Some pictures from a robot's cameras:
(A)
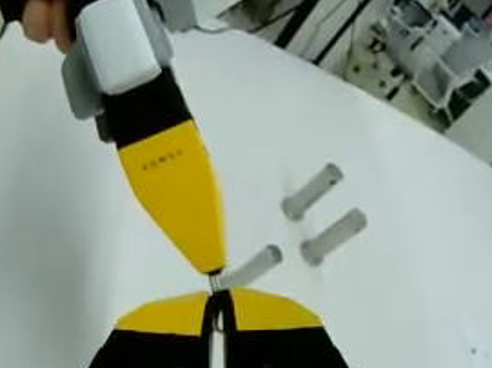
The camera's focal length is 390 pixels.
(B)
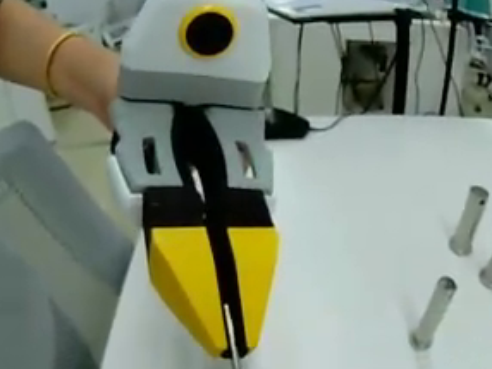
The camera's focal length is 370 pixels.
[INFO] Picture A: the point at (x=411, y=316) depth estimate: 375 millimeters
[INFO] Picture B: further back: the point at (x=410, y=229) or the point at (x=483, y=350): The point at (x=410, y=229)
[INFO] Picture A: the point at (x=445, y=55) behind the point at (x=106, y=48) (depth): 2393 millimeters
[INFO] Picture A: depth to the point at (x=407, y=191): 535 millimeters
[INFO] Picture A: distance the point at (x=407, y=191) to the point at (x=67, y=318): 480 millimeters
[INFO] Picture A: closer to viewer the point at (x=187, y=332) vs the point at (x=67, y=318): The point at (x=187, y=332)
